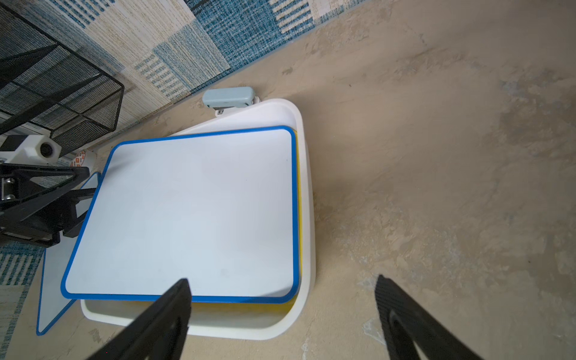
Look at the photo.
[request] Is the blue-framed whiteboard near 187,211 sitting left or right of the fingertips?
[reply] Left
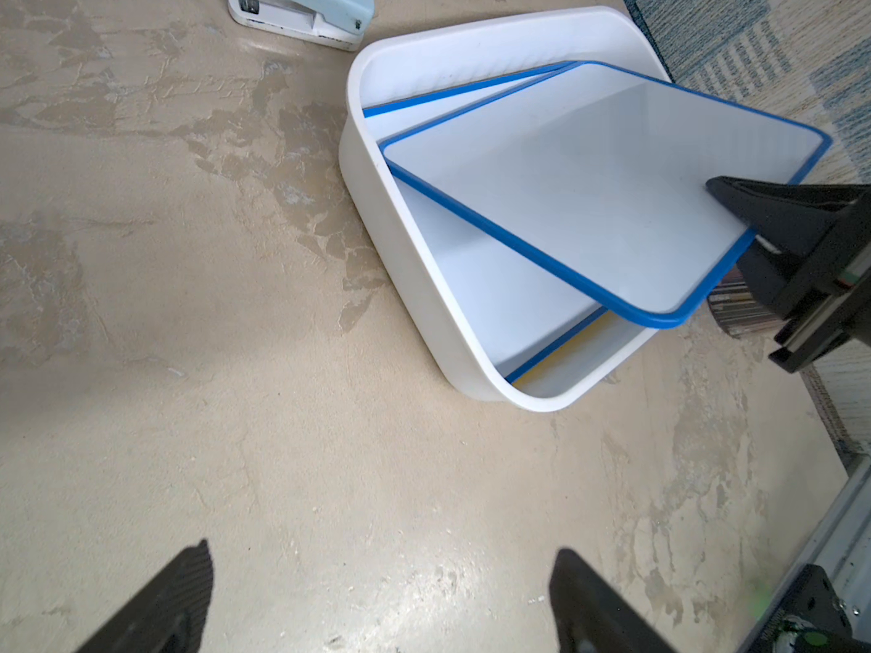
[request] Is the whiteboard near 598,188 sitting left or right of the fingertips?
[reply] Right
